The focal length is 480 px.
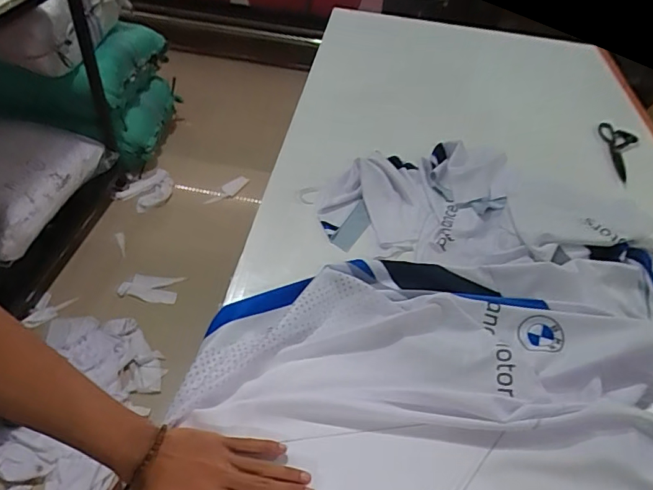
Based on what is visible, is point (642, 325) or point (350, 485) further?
point (642, 325)

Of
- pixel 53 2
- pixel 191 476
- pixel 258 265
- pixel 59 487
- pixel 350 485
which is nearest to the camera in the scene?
pixel 191 476

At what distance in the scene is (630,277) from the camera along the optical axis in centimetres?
66.2

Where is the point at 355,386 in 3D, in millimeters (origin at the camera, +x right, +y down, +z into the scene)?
(33, 165, 556)

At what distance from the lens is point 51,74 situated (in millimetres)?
1774

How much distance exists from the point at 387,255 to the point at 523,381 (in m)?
0.244

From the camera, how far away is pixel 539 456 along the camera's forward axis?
1.699ft

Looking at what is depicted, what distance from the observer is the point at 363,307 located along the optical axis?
0.629 meters

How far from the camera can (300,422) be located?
0.530 metres

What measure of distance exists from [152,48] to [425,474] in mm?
2264

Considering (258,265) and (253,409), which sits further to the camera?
(258,265)

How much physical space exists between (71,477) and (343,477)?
988 millimetres

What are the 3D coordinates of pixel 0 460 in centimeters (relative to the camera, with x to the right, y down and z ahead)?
(-81.1, 53.7, 116.7)

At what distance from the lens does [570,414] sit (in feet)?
1.751

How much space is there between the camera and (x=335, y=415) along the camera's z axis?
535 millimetres

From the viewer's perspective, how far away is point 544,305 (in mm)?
635

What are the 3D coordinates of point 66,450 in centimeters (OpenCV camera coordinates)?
(-67.8, 53.7, 122.6)

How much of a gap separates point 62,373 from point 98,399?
4.2cm

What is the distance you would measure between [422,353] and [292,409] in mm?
176

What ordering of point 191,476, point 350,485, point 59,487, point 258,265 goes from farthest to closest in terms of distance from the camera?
point 59,487 → point 258,265 → point 350,485 → point 191,476

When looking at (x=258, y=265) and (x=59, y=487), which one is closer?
(x=258, y=265)

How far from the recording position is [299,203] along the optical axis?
793mm

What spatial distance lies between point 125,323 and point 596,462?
4.383 feet
